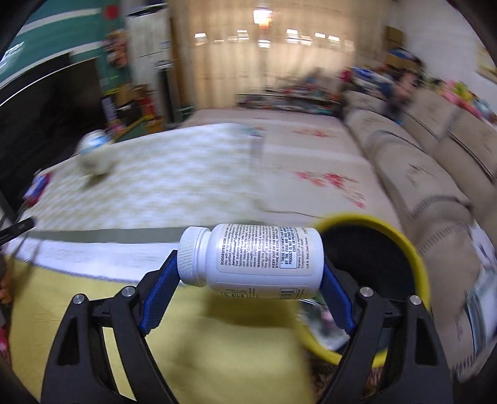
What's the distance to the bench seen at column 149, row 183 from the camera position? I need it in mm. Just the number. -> 272
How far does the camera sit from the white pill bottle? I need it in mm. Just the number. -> 97
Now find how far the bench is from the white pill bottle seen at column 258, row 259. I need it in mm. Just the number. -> 243
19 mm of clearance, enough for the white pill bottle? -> no
